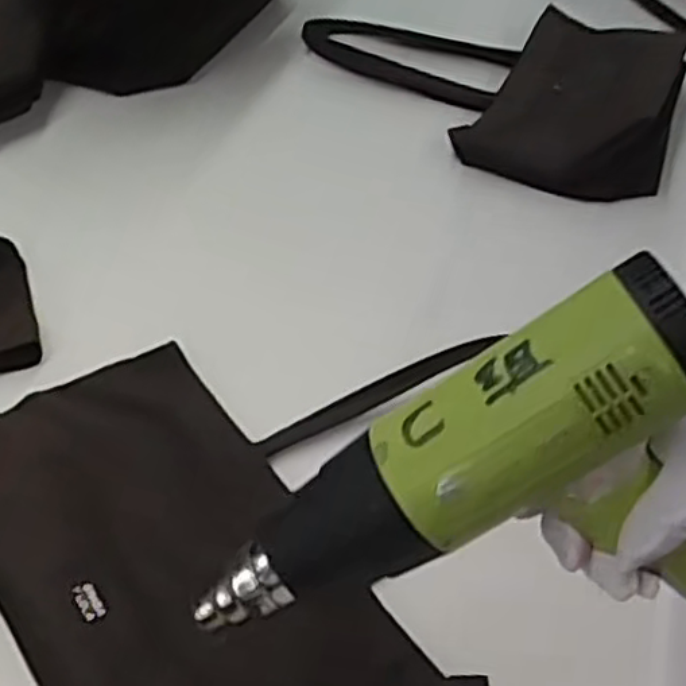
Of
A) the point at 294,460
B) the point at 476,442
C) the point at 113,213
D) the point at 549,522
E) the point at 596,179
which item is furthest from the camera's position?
the point at 113,213

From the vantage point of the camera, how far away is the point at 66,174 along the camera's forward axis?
1.05 m

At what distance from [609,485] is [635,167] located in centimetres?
66.7

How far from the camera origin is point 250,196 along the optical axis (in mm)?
1120

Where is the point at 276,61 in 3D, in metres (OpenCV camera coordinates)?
(-0.087, -0.371, 1.180)

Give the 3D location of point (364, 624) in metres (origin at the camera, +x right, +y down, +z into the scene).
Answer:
(0.014, 0.186, 0.595)

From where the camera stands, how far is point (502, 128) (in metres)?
1.05

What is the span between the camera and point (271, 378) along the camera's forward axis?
1215 millimetres

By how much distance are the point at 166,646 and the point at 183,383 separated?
9.23 inches

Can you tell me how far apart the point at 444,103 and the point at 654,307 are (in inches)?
31.76

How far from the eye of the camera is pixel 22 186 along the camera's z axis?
1.04 m

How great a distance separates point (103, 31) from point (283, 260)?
358 mm

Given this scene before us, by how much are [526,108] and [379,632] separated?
70.8 centimetres

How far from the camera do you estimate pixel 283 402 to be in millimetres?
1237

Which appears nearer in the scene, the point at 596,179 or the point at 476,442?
the point at 476,442

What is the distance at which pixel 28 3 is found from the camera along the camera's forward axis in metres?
1.05

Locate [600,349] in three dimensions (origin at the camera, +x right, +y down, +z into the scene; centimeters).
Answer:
(10.6, 0.3, 37.4)

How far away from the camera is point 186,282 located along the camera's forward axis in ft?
3.79

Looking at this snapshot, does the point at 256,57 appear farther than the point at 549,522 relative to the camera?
Yes

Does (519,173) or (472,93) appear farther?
(472,93)

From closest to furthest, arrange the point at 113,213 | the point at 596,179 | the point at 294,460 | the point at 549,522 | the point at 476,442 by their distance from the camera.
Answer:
1. the point at 476,442
2. the point at 549,522
3. the point at 294,460
4. the point at 596,179
5. the point at 113,213

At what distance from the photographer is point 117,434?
0.70 m

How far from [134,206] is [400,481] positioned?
0.79 meters
